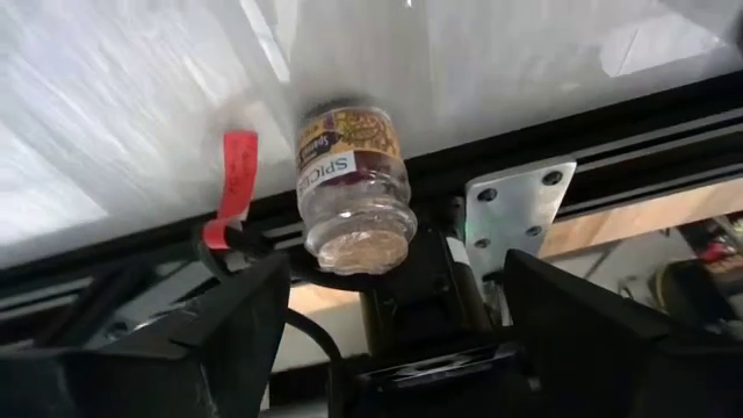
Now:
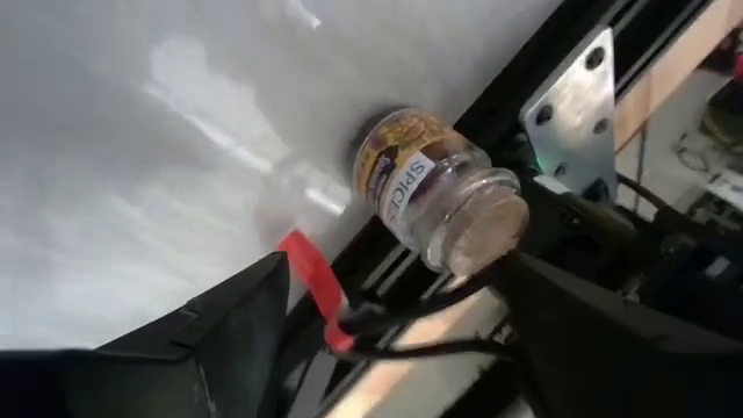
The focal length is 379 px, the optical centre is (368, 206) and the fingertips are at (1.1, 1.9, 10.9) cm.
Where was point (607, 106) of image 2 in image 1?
[546, 218]
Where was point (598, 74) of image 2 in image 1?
[549, 191]
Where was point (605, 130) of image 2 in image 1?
[535, 236]
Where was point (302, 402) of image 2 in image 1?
[158, 292]
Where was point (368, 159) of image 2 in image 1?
[314, 131]
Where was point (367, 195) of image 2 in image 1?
[297, 160]
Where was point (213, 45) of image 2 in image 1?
out of view
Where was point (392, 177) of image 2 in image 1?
[320, 158]
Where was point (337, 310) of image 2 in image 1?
[232, 218]
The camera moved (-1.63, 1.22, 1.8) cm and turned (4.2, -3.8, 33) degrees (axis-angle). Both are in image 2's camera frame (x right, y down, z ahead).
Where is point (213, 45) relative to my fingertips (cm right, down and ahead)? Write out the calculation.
Same point in image 1: out of view, so can't triangulate
Estimated depth ≈ 9.2 cm
Right of the camera = (x - centre x) · depth / focal length = (213 - 368) · 9.2 / 379 = -3.8 cm
Down from the camera = (y - centre y) · depth / focal length = (45 - 206) · 9.2 / 379 = -3.9 cm
From the fingertips = (right, down, depth) - fingertips = (-3.8, -3.9, 9.2) - (1.1, 1.9, 10.9) = (-4.9, -5.8, -1.7) cm
Between the fingers? no
